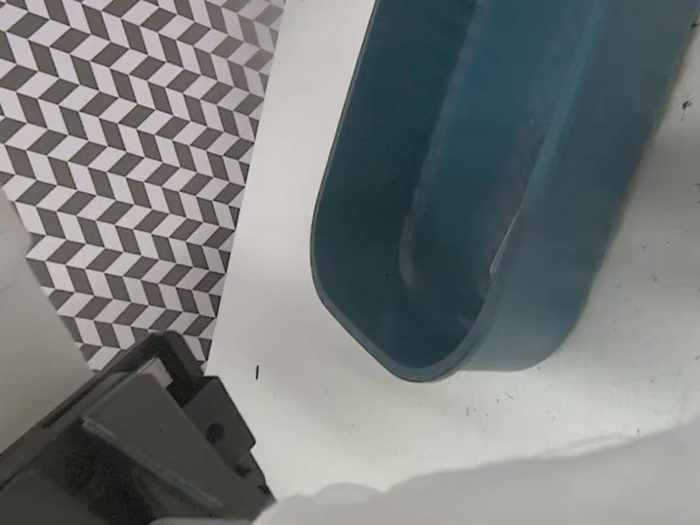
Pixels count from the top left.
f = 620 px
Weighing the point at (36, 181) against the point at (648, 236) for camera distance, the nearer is the point at (648, 236).
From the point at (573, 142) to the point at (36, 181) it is 0.536m.
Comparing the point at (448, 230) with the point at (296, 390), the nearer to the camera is the point at (448, 230).
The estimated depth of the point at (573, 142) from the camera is 0.231m.
